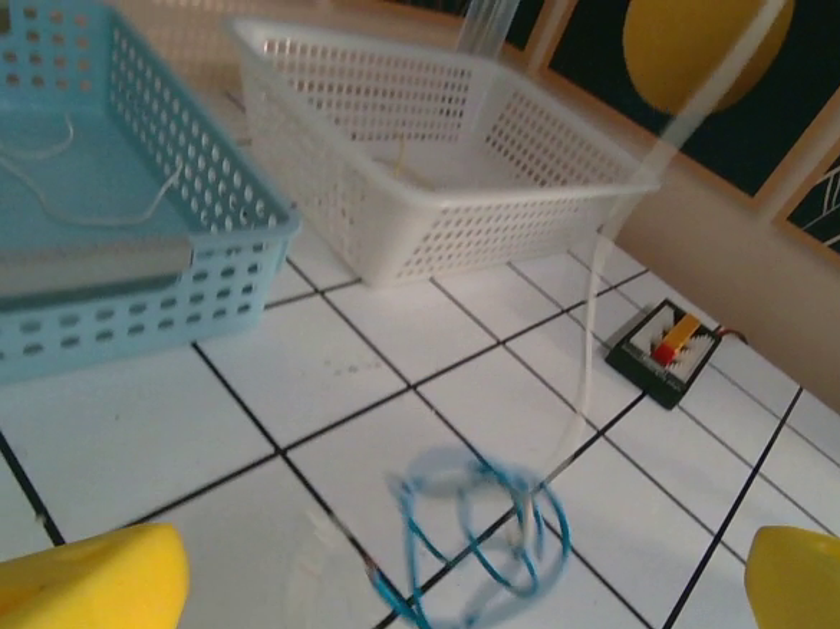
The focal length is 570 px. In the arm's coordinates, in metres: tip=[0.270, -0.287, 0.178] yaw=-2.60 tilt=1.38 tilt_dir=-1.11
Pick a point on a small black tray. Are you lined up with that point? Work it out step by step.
Small black tray: pixel (661, 352)
Spot straight below the gripper: below the picture
Gap right in the picture ≈ 0.236 m
Gap up in the picture ≈ 0.320 m
Picture right, in the arm's axes = (cos(yaw), sin(yaw)) = (cos(-2.60), sin(-2.60)) = (-0.857, -0.516)
Picture up, in the arm's axes = (-sin(yaw), cos(yaw)) = (0.516, -0.857)
Move = gap right · picture right + gap up · picture up = 0.236 · (-0.857, -0.516) + 0.320 · (0.516, -0.857) = (-0.037, -0.396) m
Goal = tip + move = (0.270, -0.287) + (-0.037, -0.396) = (0.233, -0.683) m
Length of the move = √((-0.037)² + (-0.396)²) = 0.398 m
Lined up (within 0.02 m)? 0.398 ≥ 0.02, so no
